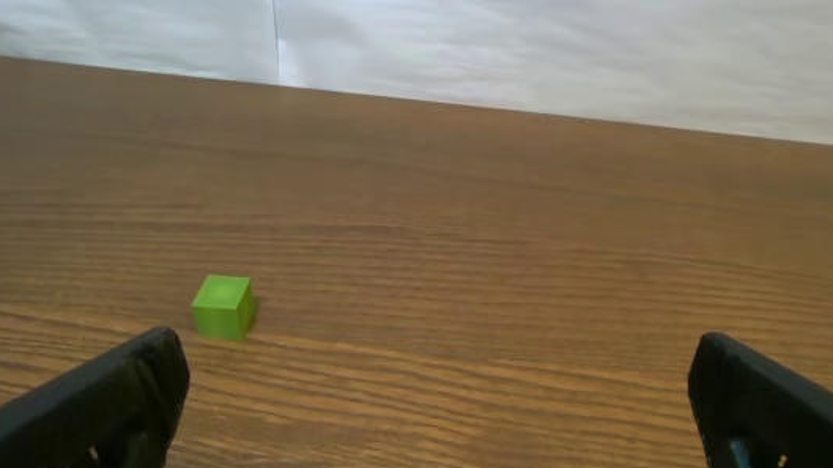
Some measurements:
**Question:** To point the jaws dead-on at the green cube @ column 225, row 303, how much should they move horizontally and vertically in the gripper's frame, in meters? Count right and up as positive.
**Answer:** -0.126, -0.122

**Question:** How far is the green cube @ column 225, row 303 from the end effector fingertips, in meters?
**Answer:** 0.238

